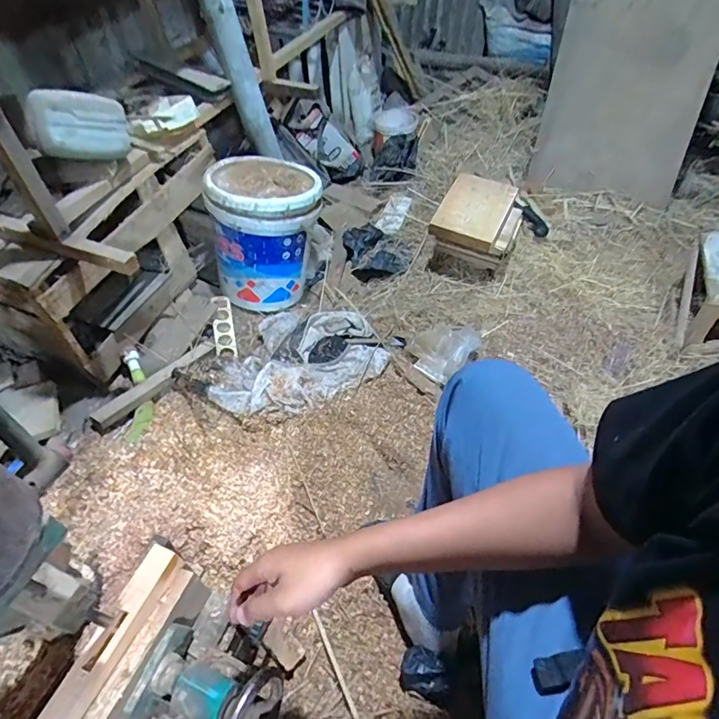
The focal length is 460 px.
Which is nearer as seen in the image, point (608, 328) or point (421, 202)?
point (608, 328)

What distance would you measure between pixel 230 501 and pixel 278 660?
0.282 meters

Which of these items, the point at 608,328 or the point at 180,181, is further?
the point at 608,328

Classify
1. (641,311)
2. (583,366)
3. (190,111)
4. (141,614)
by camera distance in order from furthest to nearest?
(641,311), (583,366), (190,111), (141,614)

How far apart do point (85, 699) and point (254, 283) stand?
94.6 cm

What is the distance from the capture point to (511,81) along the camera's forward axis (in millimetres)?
2024

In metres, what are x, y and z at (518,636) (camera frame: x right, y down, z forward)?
(0.160, 0.279, 0.461)

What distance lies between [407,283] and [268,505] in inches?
32.47

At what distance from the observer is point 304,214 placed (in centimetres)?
113.8

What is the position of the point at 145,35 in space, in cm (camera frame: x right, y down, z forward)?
(-65.8, -99.4, 140.4)

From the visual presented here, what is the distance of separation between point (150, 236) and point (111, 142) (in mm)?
225

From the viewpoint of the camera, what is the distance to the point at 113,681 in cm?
54.4

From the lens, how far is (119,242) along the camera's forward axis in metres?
1.051

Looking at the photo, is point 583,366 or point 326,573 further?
point 583,366

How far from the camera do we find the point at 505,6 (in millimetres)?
1853

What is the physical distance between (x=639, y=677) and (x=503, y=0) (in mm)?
2293

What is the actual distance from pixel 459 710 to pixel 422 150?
1.712 meters

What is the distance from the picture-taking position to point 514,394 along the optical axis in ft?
1.897

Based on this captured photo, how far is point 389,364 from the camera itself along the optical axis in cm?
121.3

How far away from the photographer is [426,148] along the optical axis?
5.838 ft

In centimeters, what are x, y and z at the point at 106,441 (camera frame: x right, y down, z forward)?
(-55.4, 18.0, 100.4)

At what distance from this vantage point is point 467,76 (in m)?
2.073

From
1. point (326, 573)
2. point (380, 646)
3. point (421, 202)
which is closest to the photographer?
point (326, 573)
